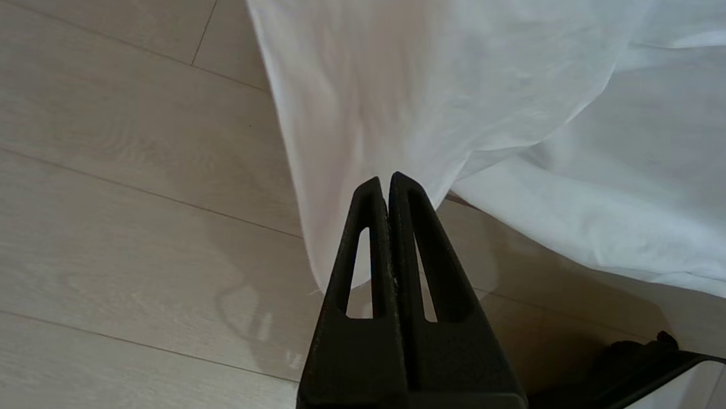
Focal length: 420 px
Q1. In this picture, how far from the camera is the spot at (40,90)?
A1. It's about 21.7 inches away.

Q2. Distance of the spot at (170,379) from the lens?
A2. I'd estimate 21.4 inches.

Q3. Taking 10 inches as the threshold, is the spot at (133,106) beyond it from the camera?
A3. yes

Q4. Let me know the depth of the spot at (166,10).
A4. I'd say 23.9 inches.

